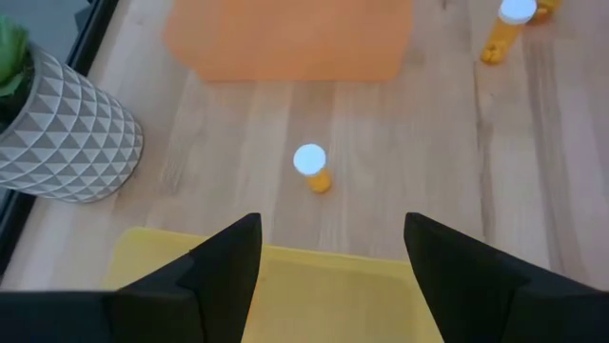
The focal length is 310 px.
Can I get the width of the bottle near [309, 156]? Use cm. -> 2.1cm
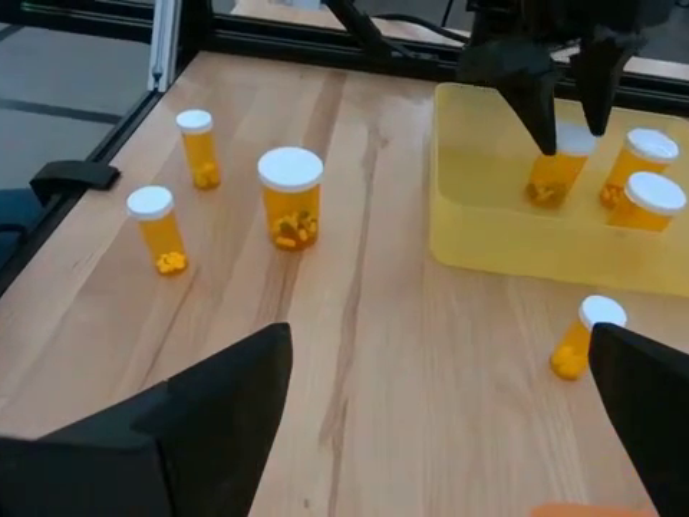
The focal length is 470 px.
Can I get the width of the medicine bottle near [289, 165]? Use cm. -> 3.8cm
